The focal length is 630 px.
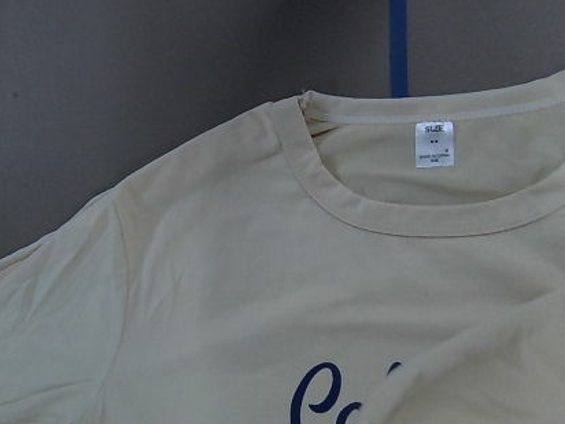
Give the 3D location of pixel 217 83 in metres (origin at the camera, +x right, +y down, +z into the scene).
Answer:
(-0.042, -0.084, 0.414)

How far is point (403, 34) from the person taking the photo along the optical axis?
38.5cm

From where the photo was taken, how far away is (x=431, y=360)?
234mm

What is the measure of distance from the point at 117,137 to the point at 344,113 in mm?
156

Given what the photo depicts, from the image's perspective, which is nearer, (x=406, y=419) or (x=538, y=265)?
(x=406, y=419)

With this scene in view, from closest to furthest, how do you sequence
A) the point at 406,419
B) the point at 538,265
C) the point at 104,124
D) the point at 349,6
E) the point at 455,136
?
the point at 406,419 → the point at 538,265 → the point at 455,136 → the point at 349,6 → the point at 104,124

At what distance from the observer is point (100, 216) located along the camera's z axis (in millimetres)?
417

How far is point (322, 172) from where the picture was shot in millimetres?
382

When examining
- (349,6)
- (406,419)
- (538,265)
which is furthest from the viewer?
(349,6)

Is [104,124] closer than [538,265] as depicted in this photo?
No

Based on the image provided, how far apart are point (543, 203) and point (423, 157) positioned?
6.8cm

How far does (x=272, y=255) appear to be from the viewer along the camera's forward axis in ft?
1.255

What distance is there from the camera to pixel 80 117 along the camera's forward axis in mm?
440

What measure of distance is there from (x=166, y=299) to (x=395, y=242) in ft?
0.480

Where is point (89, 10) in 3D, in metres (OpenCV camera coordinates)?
(-0.138, -0.144, 0.454)

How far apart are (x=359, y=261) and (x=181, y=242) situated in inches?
4.50

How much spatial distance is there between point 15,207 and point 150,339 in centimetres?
14.4

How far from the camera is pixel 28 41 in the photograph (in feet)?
1.525

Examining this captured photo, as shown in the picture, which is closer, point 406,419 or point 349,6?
point 406,419

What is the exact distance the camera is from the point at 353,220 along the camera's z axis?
373 mm

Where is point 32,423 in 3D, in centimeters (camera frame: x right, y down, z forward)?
(-16.6, 14.0, 40.6)

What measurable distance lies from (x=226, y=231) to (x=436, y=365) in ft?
0.624

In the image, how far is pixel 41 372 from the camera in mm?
411
